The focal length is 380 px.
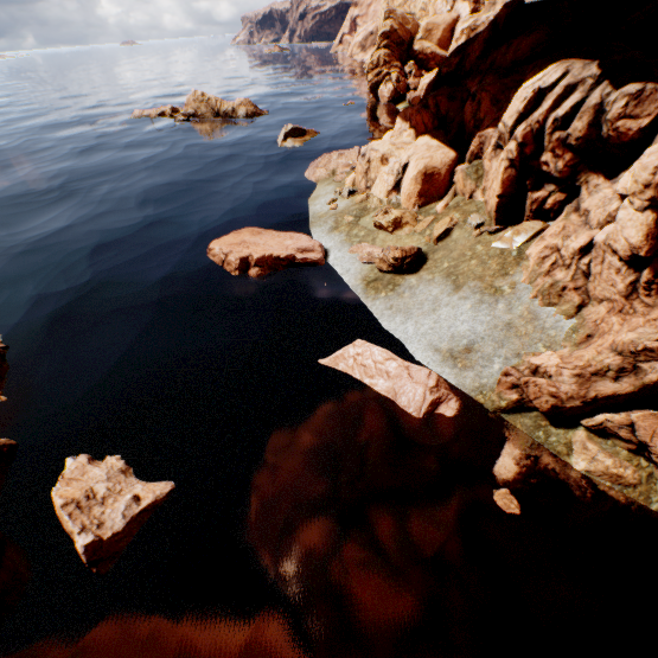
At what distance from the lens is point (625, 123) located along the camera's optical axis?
31.0 feet

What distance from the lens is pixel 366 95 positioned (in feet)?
161

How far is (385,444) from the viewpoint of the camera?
9.13m

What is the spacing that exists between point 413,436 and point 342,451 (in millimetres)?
1776

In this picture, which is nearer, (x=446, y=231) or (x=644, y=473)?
(x=644, y=473)

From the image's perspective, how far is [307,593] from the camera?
22.3 ft

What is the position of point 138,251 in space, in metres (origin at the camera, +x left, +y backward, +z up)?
(9.00, -17.78, 3.61)

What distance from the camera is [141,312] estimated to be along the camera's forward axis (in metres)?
14.0

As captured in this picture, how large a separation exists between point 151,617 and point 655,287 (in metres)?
11.5

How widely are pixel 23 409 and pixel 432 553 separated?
1127cm

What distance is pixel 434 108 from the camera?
17632 millimetres

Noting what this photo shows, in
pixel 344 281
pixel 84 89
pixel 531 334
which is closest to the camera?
pixel 531 334

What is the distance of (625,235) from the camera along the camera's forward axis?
25.6ft

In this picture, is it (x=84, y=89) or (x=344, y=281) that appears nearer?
(x=344, y=281)

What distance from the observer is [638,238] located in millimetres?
7520

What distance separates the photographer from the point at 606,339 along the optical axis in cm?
858

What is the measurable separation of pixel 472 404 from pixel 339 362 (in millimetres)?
3789

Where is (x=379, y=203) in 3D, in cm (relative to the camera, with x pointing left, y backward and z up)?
(-234, -1762, 578)

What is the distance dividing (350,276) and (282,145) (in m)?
21.7

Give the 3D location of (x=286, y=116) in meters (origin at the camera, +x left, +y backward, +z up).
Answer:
(4.65, -41.28, 22.90)

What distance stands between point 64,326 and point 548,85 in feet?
56.1

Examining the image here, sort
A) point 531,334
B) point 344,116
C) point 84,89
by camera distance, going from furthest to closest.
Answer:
point 84,89 > point 344,116 > point 531,334

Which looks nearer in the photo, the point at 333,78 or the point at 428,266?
the point at 428,266
